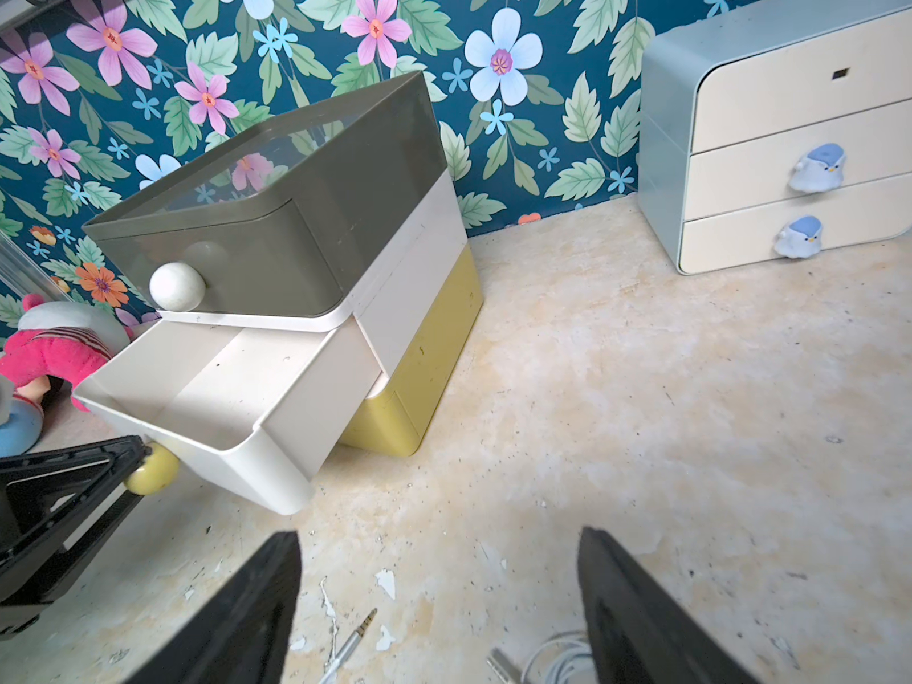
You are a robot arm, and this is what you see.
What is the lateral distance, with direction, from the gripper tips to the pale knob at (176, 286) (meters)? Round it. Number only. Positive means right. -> -0.15
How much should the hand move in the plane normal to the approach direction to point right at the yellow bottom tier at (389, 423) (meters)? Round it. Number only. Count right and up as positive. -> -0.03, -0.10
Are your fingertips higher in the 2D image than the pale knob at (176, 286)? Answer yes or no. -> No.
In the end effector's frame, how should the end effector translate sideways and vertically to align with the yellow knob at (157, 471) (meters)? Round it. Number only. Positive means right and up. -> -0.16, -0.08
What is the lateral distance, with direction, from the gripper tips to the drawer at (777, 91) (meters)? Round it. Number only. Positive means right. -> 0.24
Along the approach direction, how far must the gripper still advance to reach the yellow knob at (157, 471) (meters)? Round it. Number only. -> 0.10
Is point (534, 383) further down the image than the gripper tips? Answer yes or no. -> No.
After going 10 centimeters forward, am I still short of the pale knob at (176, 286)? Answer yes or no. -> Yes.
